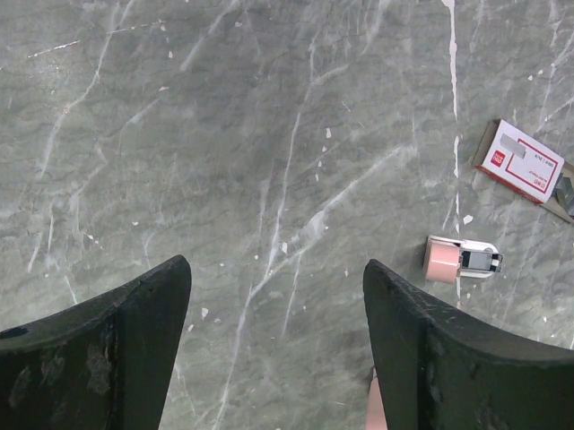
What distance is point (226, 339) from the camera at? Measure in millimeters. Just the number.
258
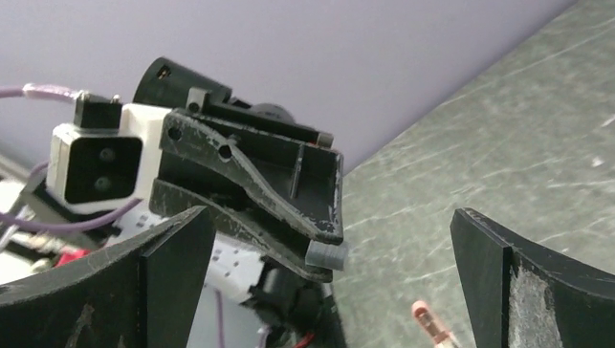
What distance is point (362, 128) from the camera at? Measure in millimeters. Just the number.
840
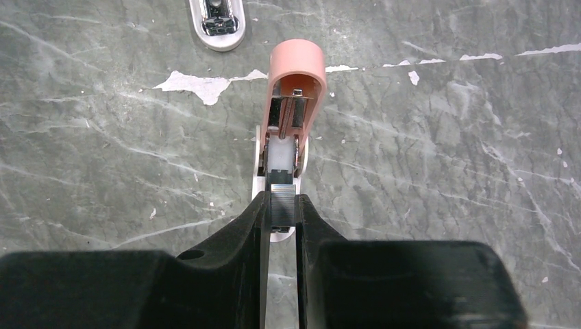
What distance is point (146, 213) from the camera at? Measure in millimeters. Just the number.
168
